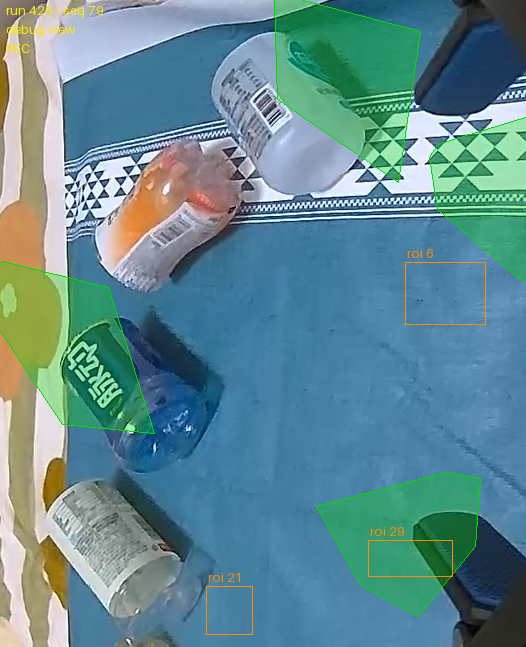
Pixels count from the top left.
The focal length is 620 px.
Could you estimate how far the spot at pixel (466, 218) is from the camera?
The distance between the lens and the spot at pixel (466, 218) is 0.298 meters.
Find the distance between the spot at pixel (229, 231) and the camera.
The spot at pixel (229, 231) appears at a camera distance of 0.391 meters.
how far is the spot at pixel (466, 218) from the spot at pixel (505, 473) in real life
The estimated distance from the spot at pixel (466, 218) to the spot at pixel (505, 473) is 0.128 meters.
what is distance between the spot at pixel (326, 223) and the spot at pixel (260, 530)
Going straight from the spot at pixel (326, 223) to the spot at pixel (260, 530) covers 0.191 meters.
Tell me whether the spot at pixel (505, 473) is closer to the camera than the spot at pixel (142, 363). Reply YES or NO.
YES.
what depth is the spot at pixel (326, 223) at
Relative to the camera, the spot at pixel (326, 223) sits at a depth of 0.348 meters.
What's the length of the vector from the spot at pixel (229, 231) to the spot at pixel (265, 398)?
Straight-line distance, the spot at pixel (229, 231) to the spot at pixel (265, 398): 0.108 meters.
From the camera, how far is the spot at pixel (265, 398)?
In this image, the depth of the spot at pixel (265, 398) is roughly 0.371 meters.
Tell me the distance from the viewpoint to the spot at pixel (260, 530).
In this image, the depth of the spot at pixel (260, 530) is roughly 0.372 meters.
